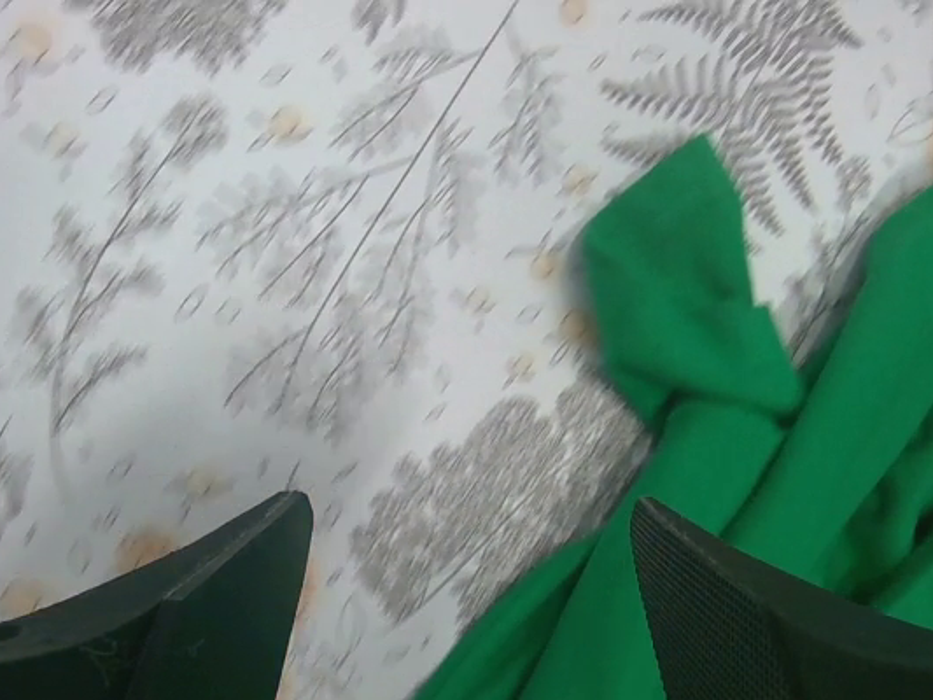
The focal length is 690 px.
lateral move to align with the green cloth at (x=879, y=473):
Right 155 mm
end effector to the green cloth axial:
70 mm
